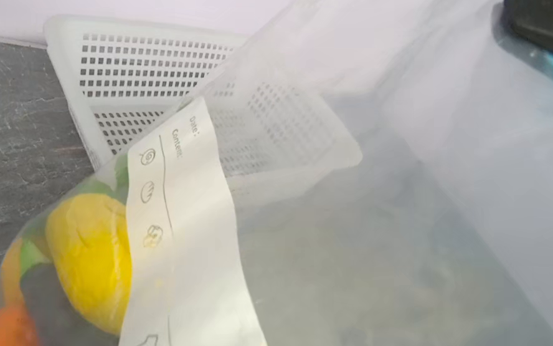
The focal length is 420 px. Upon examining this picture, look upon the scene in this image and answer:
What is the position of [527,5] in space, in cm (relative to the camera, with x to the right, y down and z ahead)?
(8.7, -5.5, 15.5)

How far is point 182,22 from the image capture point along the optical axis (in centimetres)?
68.8

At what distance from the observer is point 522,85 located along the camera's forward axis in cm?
15.6

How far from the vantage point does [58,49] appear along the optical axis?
0.426 metres

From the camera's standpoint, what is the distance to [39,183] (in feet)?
1.405

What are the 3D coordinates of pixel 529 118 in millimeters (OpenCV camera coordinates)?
(86, -17, 153)

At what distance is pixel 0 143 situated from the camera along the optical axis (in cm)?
43.8

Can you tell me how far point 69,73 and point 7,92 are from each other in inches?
5.84

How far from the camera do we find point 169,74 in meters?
0.587

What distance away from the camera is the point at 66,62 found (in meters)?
0.418

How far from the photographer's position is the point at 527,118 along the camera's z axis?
0.503 feet

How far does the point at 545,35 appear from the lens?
0.152 meters

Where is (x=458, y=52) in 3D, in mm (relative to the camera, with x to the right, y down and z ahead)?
(68, -42, 165)
